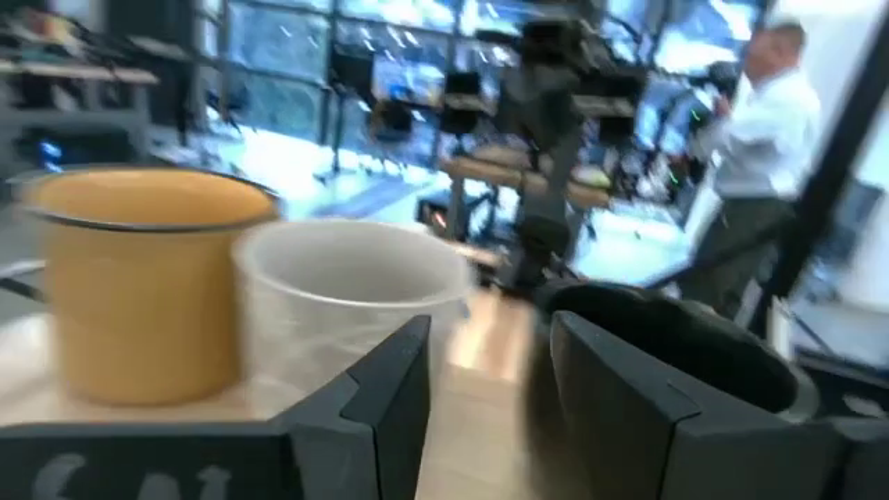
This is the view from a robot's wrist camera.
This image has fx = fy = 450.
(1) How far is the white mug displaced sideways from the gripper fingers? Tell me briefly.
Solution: 6.9 cm left, roughly.
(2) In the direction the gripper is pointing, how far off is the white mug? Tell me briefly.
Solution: 13.0 cm forward.
